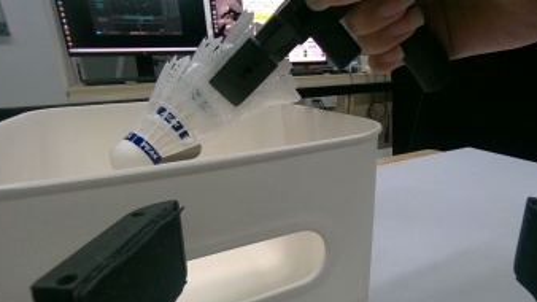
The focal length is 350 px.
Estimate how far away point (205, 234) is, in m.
0.124
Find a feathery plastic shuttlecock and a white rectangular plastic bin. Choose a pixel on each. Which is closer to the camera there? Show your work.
Feathery plastic shuttlecock: pixel (188, 115), depth ≈ 21.9 cm
White rectangular plastic bin: pixel (274, 189), depth ≈ 13.3 cm
Comparison: 13.3 < 21.9
Closer: white rectangular plastic bin
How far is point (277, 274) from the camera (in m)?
0.298
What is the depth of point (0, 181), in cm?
18.0
